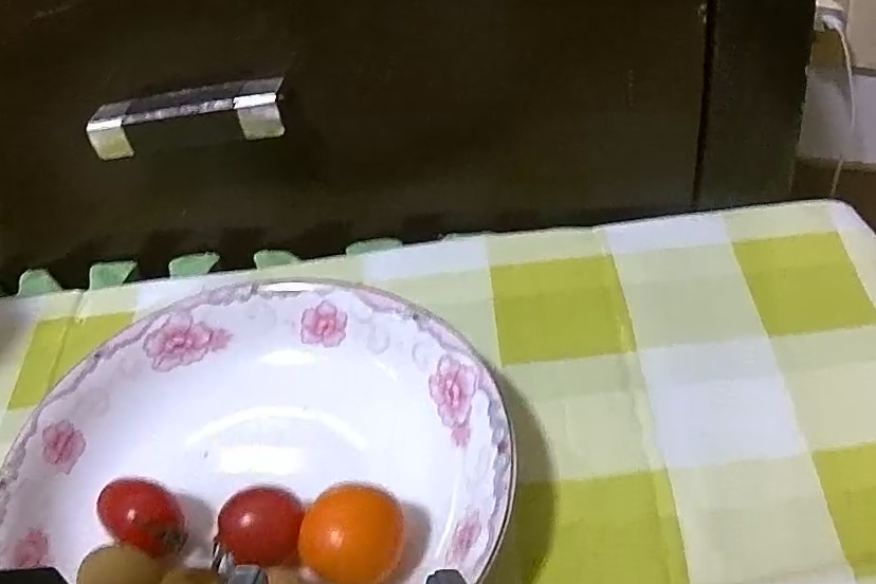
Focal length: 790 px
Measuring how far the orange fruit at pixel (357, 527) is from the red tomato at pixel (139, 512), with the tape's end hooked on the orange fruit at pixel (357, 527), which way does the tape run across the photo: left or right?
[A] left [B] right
[A] left
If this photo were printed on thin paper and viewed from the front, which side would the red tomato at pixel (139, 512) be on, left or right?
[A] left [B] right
[A] left
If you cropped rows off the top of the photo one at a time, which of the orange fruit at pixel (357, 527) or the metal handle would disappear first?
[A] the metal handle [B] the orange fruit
[A] the metal handle
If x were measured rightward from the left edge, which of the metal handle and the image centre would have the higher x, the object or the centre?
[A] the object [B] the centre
[B] the centre
